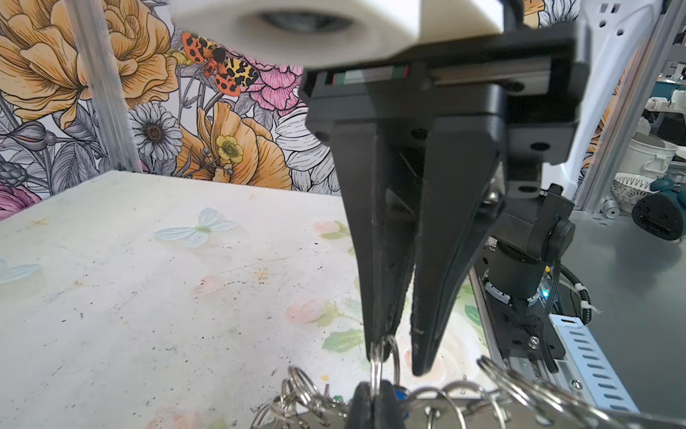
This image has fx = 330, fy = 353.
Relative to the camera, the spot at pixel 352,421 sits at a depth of 0.077 metres.
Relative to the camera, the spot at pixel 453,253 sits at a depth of 0.097 metres.
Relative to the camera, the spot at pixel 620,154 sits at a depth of 0.585 metres.
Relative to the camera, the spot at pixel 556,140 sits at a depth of 0.105 metres.
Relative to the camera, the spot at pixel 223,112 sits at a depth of 0.716 metres.
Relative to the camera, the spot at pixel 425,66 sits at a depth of 0.105 metres.
